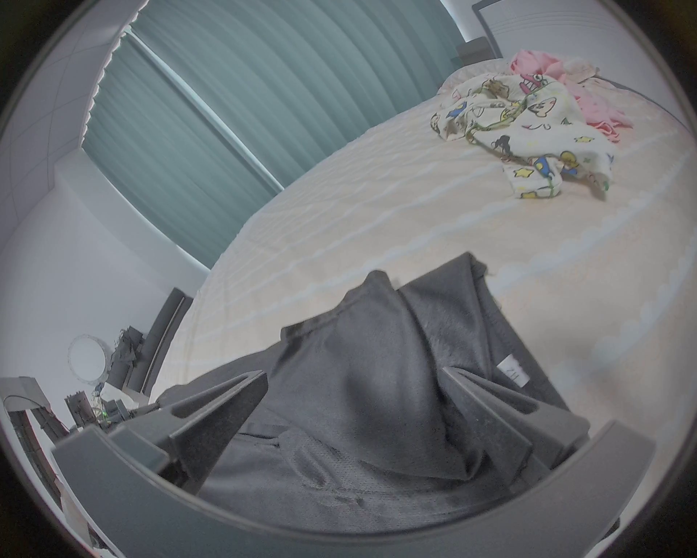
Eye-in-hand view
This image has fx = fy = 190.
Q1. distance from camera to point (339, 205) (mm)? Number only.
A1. 367

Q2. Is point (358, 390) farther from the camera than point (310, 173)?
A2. nope

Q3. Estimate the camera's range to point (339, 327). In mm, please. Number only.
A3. 160

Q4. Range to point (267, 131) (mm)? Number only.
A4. 1087

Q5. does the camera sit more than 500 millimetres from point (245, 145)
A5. yep

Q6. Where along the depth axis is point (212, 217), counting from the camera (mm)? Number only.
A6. 1595

